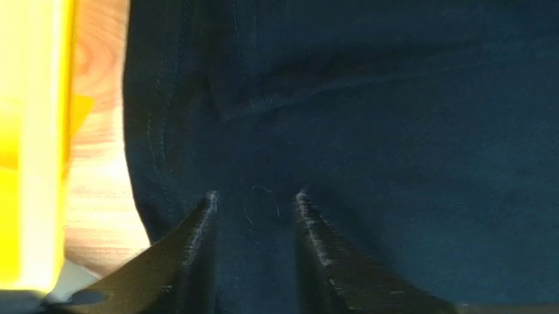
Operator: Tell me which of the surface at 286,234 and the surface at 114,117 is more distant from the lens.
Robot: The surface at 286,234
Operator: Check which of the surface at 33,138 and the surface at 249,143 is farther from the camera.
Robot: The surface at 249,143
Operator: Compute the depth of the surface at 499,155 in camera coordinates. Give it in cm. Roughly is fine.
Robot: 22 cm
